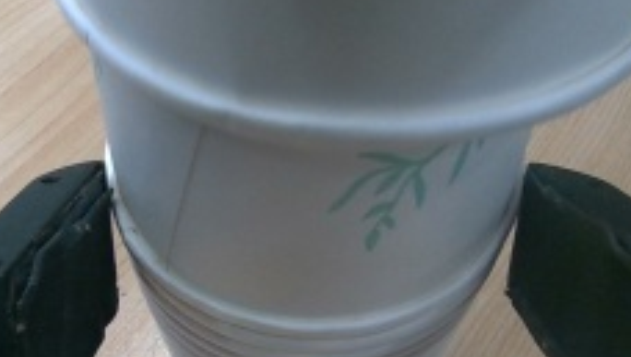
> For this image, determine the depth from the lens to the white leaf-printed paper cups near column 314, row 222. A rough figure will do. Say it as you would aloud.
Sixty-five millimetres
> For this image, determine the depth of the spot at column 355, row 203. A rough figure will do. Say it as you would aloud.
Sixty-three millimetres
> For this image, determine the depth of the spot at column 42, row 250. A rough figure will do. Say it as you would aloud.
Seventy-five millimetres
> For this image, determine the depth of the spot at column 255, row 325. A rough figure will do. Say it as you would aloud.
Seventy-eight millimetres
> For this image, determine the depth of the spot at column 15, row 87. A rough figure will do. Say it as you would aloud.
Two hundred forty-eight millimetres
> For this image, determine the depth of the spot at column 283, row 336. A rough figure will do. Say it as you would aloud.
Seventy-nine millimetres
